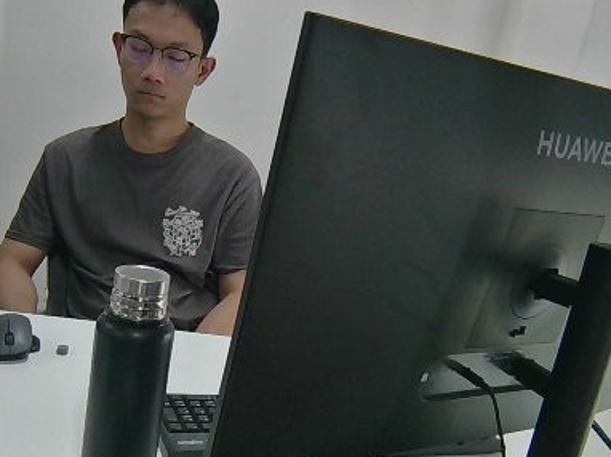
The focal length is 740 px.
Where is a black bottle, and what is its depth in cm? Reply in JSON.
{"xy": [131, 329], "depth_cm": 64.1}
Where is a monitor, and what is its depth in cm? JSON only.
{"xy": [440, 174], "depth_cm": 51.3}
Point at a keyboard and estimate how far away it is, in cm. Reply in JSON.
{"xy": [189, 414], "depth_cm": 86.4}
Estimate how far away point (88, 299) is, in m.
1.461
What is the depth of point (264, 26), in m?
2.181
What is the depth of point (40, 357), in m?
0.982
